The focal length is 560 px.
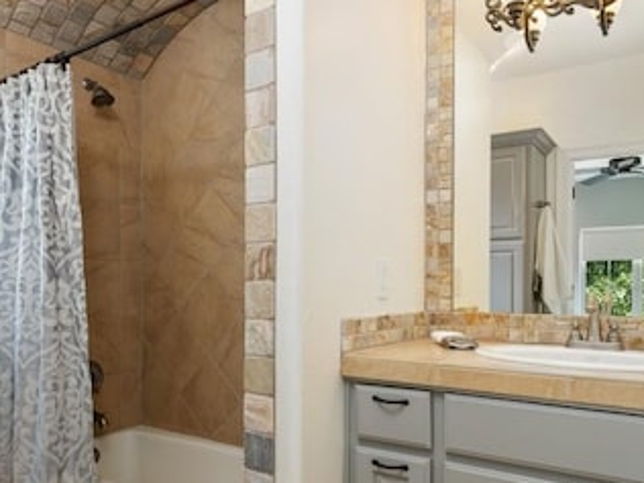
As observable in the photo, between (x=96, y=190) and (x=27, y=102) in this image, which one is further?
(x=96, y=190)

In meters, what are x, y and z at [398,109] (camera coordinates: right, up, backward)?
(0.26, 0.46, -2.04)

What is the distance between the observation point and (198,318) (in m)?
2.86

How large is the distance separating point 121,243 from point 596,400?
2.43m

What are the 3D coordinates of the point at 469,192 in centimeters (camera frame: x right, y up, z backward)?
(55, 18, -217)

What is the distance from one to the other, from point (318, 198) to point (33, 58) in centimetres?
191

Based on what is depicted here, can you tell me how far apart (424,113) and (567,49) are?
520mm

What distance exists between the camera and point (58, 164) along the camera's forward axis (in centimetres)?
217

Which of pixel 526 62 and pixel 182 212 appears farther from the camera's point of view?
pixel 182 212

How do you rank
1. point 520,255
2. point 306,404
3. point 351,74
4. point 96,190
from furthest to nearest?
1. point 96,190
2. point 520,255
3. point 351,74
4. point 306,404

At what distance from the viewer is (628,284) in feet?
6.15

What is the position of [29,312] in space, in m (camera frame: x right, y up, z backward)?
(-1.12, -0.27, -2.08)

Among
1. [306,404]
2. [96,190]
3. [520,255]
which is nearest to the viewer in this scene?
[306,404]

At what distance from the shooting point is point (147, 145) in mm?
3102

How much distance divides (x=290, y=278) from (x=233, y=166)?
143 centimetres

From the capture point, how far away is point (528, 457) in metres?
1.37

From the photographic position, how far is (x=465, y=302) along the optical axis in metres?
2.12

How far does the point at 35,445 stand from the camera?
1994mm

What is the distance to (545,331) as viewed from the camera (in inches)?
77.6

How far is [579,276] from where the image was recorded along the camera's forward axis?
6.41 ft

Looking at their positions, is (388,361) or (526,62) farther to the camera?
(526,62)

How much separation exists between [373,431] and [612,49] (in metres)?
1.49

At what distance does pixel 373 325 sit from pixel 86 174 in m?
1.78
